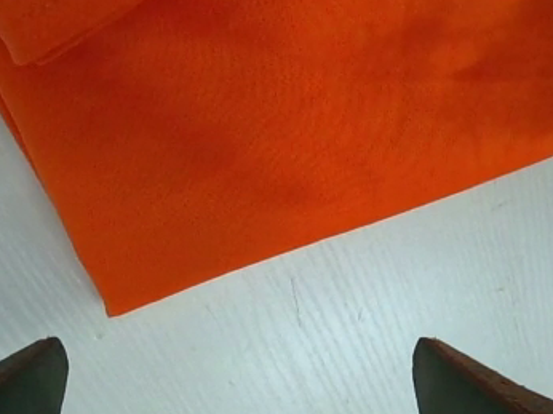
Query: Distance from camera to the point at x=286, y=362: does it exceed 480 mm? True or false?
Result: False
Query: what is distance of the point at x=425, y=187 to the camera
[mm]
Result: ~227 mm
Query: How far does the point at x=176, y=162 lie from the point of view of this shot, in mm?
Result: ~192 mm
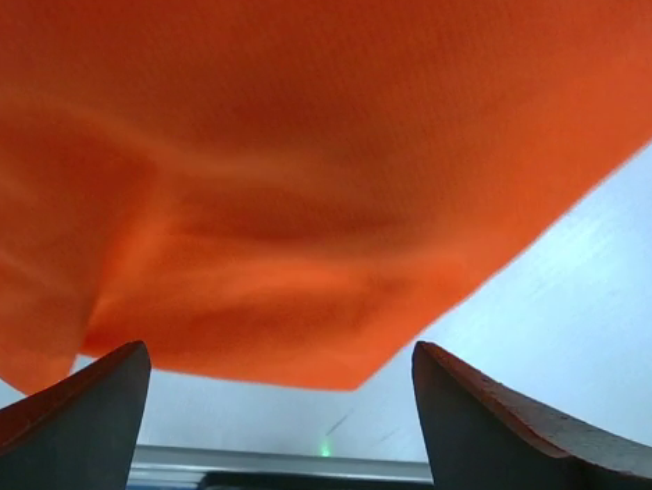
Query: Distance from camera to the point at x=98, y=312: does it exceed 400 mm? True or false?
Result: False
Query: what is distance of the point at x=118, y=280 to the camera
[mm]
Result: ~137 mm
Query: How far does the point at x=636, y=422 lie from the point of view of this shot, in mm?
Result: ~375 mm
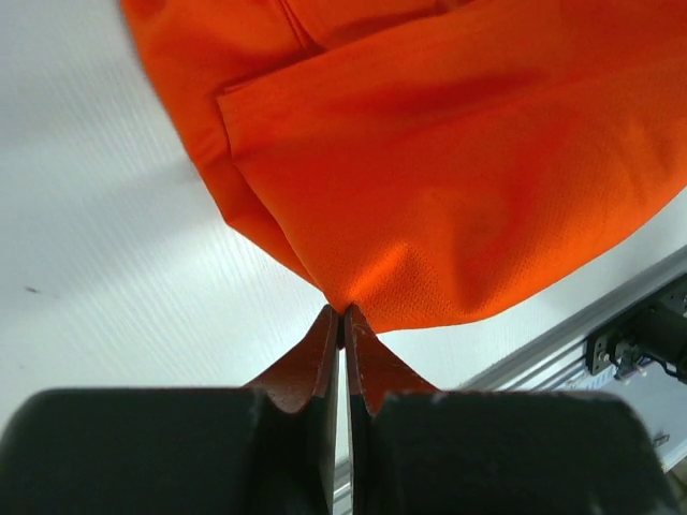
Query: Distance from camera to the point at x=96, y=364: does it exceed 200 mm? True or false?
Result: True
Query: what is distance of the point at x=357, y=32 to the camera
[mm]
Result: ~229 mm
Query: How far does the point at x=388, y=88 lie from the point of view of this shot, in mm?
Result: ~230 mm
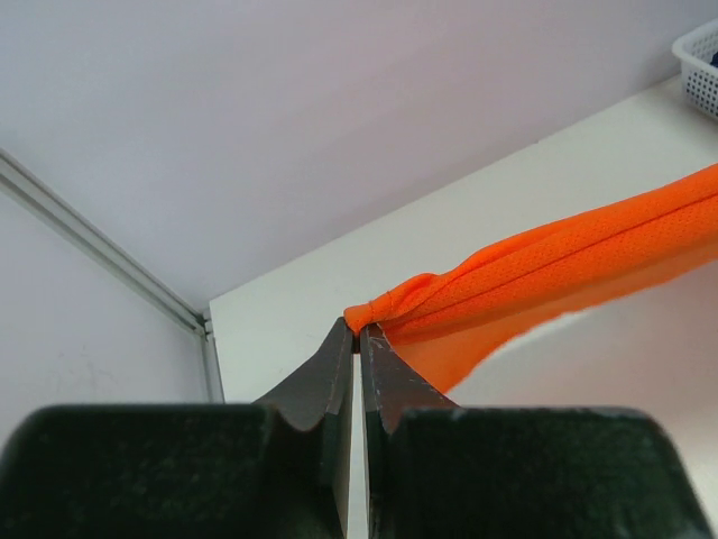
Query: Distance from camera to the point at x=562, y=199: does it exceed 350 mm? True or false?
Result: True
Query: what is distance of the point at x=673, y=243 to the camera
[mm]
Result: ~164 mm
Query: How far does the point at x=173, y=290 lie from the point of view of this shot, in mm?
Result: ~806 mm
